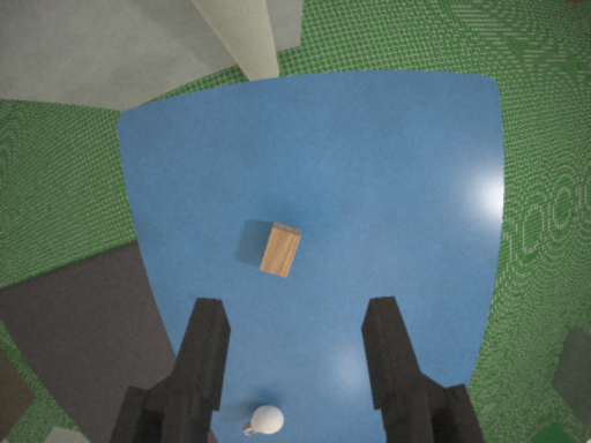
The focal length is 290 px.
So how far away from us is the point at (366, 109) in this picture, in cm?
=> 18.0 cm
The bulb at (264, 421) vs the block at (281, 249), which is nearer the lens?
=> The block
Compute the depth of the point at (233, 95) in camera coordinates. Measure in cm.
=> 17.8 cm
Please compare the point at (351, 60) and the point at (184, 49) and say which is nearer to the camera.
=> The point at (184, 49)
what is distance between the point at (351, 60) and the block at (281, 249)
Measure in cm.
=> 73.1 cm
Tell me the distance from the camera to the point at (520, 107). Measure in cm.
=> 74.1 cm
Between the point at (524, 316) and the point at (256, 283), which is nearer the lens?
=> The point at (256, 283)
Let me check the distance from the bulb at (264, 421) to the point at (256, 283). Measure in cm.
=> 14.0 cm
